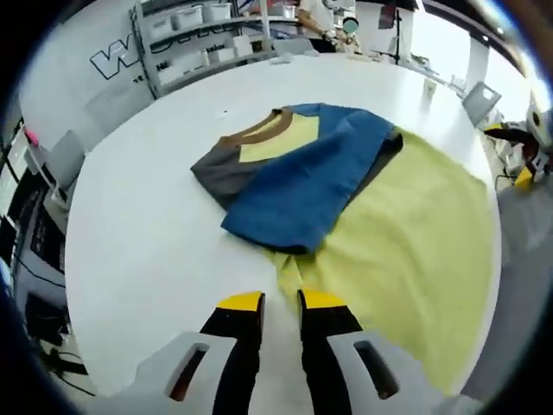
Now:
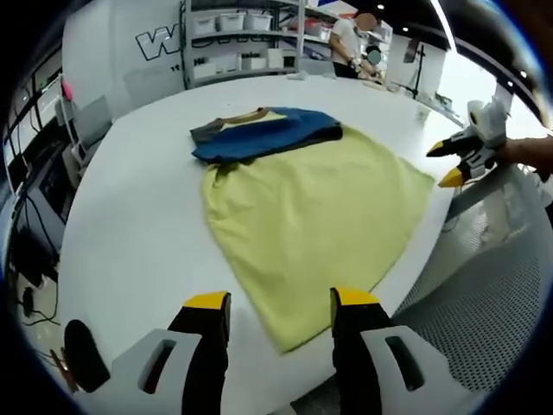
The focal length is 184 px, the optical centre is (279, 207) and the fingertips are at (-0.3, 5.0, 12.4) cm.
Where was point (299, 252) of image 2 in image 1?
[438, 344]
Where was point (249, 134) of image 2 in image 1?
[298, 166]
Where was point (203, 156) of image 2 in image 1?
[258, 238]
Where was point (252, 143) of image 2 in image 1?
[316, 188]
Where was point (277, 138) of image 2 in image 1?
[342, 169]
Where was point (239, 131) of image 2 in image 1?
[287, 165]
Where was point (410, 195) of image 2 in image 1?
[482, 216]
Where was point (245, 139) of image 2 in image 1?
[298, 178]
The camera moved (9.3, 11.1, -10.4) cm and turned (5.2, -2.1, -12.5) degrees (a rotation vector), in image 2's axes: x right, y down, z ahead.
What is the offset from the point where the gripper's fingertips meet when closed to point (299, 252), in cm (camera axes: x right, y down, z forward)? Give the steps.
Match in image 1: (438, 344)
Lens distortion: too large to triangulate
Depth by eye ≈ 17.1 cm
Right of the camera = (x - centre x) · depth / focal length = (299 - 279) · 17.1 / 184 = 1.9 cm
Down from the camera = (y - centre y) · depth / focal length = (252 - 207) · 17.1 / 184 = 4.2 cm
Offset = (right, down, depth) - fingertips = (1.9, 4.2, 17.1) - (-0.3, 5.0, 12.4) = (2.2, -0.8, 4.7) cm
Between the fingers? no
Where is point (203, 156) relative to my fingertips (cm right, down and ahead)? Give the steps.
Match in image 1: (258, 238)
Lens distortion: small
Corrected for the turn = (258, 238) rotated by (-5.2, 2.1, 12.5) degrees = (256, 251)
Shift in y = 251 - 156 = 95 px
Pixels from centre = 251 - 207 = 44 px
Depth = (focal length · move down - pixels from centre · move ahead) / shift = (184 · 11.1 - 44 · (-10.4)) / 95 = (2042.4 - (-457.6)) / 95 = 2500 / 95 = 26.3 cm
Right of the camera ≈ -12.0 cm
Down from the camera ≈ -8.1 cm
Offset = (right, down, depth) - fingertips = (-12.0, -8.1, 26.3) - (-0.3, 5.0, 12.4) = (-11.7, -13.1, 13.9) cm
Between the fingers? no
